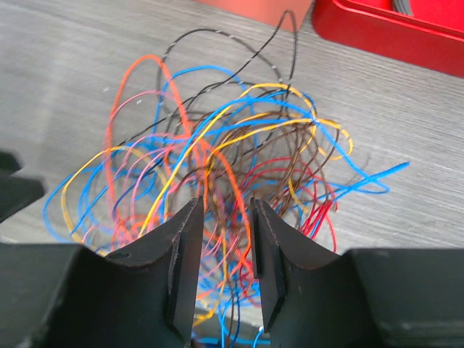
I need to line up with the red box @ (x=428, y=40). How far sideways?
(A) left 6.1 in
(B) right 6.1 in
(B) right 6.1 in
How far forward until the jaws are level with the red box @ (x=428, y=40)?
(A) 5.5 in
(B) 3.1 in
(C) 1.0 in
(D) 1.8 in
(A) 5.5 in
